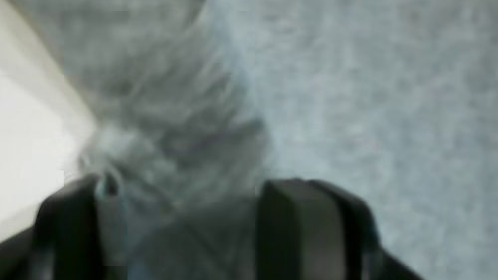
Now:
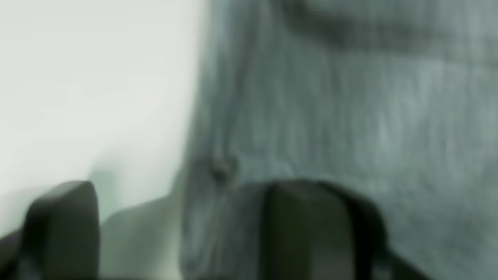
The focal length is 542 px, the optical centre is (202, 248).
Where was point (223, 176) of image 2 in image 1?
moved
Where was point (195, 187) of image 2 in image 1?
moved
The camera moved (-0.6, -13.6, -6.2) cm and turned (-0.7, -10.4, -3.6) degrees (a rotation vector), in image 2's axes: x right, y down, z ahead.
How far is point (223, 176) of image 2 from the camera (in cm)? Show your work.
Match in image 1: it moved, so can't triangulate
Estimated depth: about 11.4 cm
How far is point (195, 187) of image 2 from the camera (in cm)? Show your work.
Match in image 1: it moved, so can't triangulate
Estimated depth: about 11.5 cm
